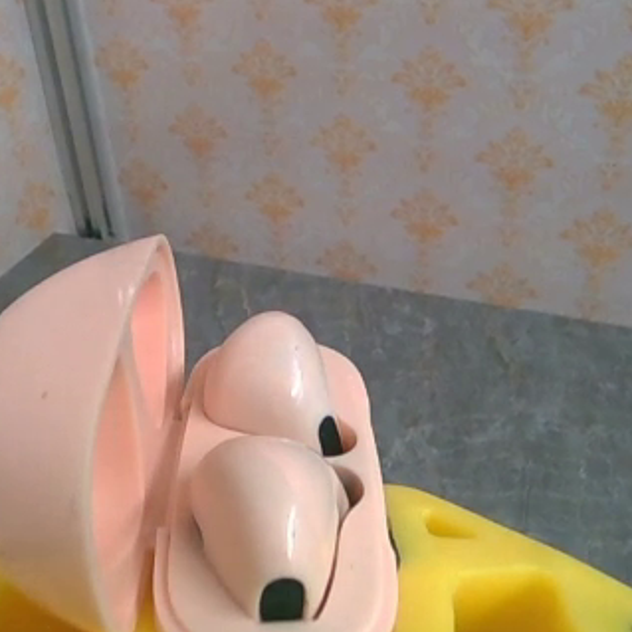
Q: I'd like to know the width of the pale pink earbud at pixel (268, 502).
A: approximately 0.011 m
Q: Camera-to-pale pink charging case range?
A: approximately 0.056 m
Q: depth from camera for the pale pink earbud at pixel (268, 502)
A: approximately 0.060 m
